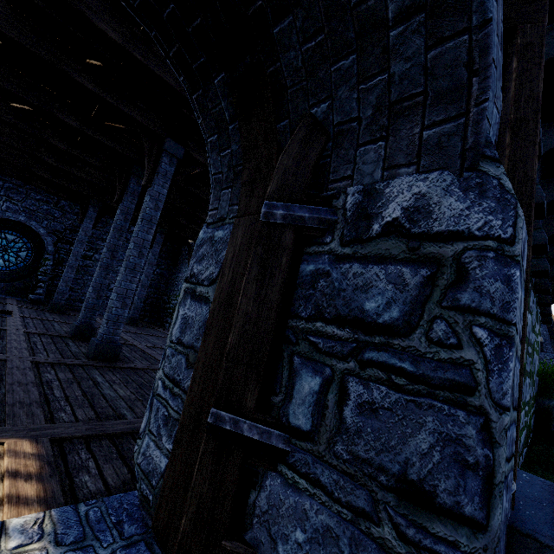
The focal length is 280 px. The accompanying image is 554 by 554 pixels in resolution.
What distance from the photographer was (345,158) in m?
1.57

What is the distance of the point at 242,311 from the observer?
1.54m

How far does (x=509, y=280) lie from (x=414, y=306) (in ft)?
1.06

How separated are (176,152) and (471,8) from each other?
7.07 metres

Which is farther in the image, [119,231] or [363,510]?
[119,231]

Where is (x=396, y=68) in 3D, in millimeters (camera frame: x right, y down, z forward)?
(586, -1017, 1354)

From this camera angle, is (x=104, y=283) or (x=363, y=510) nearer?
(x=363, y=510)

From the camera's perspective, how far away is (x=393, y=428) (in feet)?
3.39

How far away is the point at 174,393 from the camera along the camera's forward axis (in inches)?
83.7

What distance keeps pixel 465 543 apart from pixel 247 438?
0.89m

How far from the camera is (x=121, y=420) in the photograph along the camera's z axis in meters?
3.37

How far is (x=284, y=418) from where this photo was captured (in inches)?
54.2

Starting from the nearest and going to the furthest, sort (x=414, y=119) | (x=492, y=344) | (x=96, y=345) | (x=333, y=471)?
(x=492, y=344) < (x=333, y=471) < (x=414, y=119) < (x=96, y=345)

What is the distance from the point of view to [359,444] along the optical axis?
43.3 inches

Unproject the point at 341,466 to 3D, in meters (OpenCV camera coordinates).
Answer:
(0.26, 0.77, 1.12)

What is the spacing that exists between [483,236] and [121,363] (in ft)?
22.2

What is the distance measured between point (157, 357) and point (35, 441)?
17.1ft

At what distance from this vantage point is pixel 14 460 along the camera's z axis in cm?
223

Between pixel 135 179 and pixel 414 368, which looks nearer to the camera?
pixel 414 368

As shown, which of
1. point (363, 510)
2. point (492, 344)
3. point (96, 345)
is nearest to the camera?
point (492, 344)

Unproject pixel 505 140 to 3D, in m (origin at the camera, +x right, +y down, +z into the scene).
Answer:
(1.18, -0.71, 1.44)

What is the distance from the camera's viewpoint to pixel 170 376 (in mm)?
2230

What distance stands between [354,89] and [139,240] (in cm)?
620
